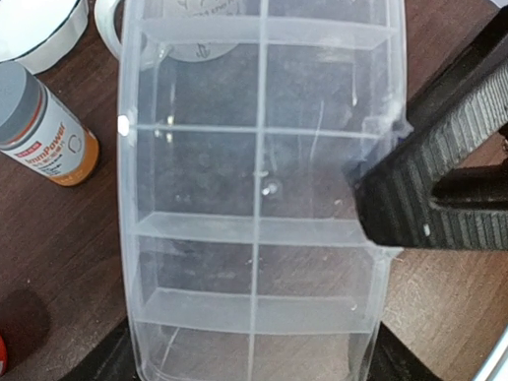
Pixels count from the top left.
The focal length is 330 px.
- How far does the hand need to go straight ahead to be even with the white scalloped bowl at column 37, row 22 in inches? Format: JSON
- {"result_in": 11.0}
- I'm trying to aim at the white scalloped bowl at column 37, row 22 — tell me the sideways and up/down shift. (in inches) Format: JSON Use signs: + is left and up.
- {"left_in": 9.6, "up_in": 4.3}
